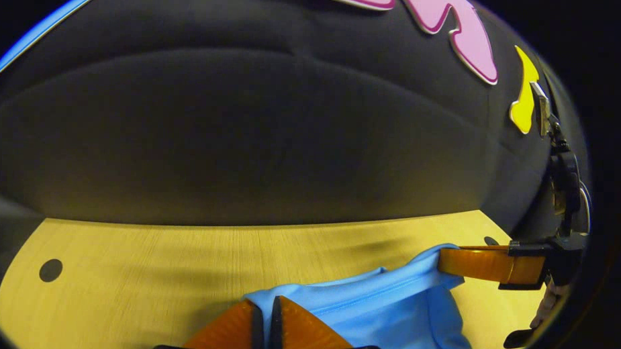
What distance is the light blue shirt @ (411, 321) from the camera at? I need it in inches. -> 6.3
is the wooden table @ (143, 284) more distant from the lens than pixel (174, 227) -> No
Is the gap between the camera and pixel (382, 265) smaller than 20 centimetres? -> No
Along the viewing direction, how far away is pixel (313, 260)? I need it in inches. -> 9.2
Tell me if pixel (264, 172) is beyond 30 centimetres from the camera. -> No
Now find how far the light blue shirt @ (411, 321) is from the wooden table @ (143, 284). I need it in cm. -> 29.9
